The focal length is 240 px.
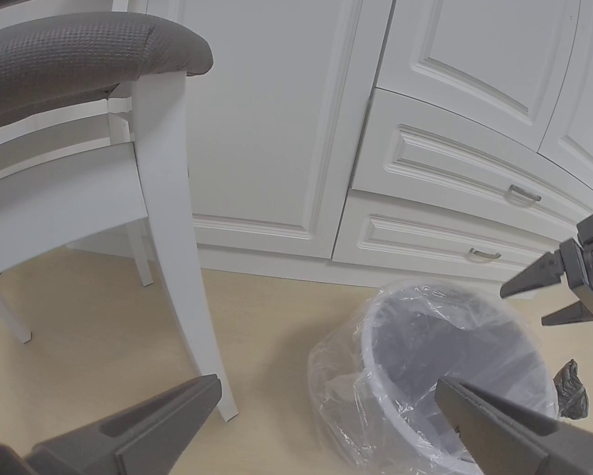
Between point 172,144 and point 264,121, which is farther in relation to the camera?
point 264,121

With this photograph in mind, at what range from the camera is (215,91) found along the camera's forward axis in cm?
36.7

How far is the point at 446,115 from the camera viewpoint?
1.122 feet

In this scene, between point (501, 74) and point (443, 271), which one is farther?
point (443, 271)

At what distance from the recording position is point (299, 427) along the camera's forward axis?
304mm

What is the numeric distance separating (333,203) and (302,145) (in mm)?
128

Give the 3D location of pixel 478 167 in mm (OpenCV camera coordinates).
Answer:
(349, -147, 380)

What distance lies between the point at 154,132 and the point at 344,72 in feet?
1.16

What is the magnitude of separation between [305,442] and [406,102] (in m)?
0.57

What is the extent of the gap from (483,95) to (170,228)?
520 millimetres

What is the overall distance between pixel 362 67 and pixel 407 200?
0.856 feet

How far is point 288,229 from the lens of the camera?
0.51 m

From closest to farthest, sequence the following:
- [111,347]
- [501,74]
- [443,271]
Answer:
[501,74] → [111,347] → [443,271]

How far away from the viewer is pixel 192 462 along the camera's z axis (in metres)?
0.24

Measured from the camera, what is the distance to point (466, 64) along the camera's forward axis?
0.985 feet

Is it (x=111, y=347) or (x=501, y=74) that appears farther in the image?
(x=111, y=347)

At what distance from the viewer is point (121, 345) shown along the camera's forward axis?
381mm

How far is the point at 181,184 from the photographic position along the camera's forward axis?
12.2cm

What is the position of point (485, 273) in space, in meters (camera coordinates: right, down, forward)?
(0.528, 0.090, 0.538)

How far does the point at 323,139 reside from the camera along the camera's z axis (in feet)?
1.32

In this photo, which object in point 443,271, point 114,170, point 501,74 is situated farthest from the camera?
point 443,271

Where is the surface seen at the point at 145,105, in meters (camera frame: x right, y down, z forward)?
(-0.068, -0.059, 0.091)

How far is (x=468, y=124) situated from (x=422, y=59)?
0.14 metres
